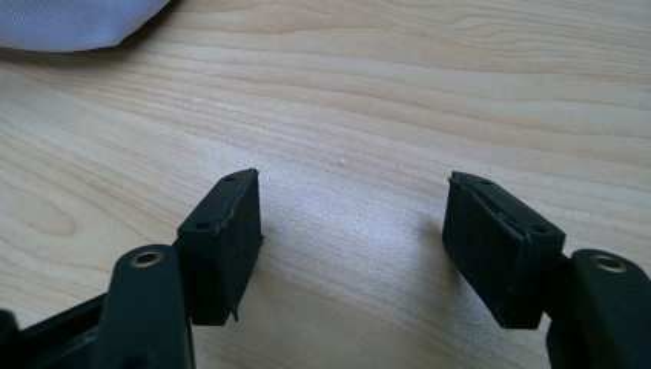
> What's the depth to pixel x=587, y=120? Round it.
Roughly 13 cm
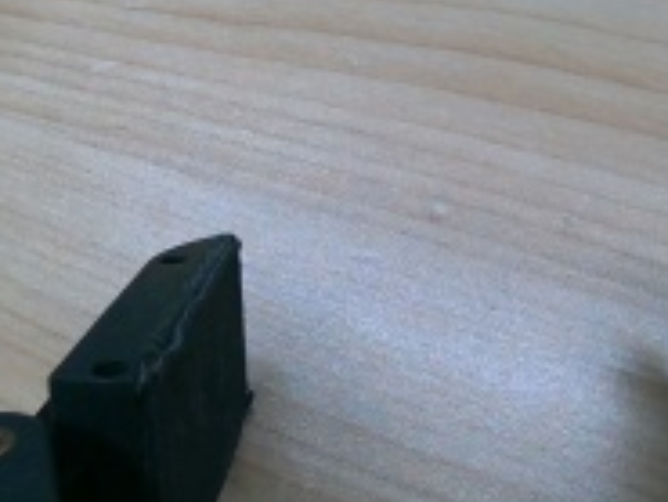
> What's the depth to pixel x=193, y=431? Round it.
Roughly 8 cm
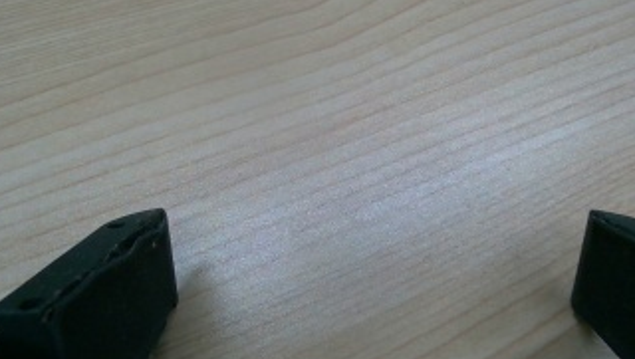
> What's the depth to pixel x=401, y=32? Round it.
Roughly 14 cm
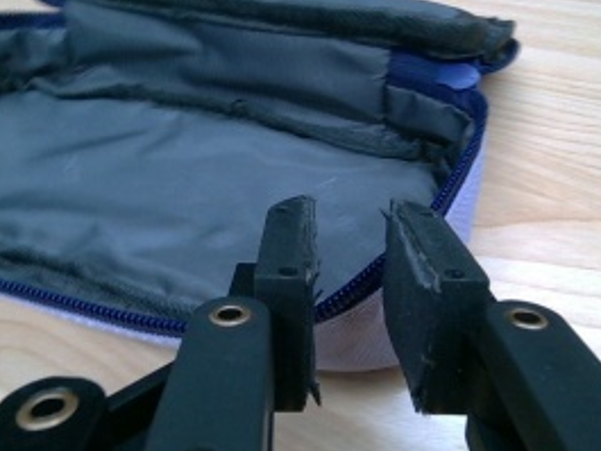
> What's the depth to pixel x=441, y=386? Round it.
Roughly 8 cm
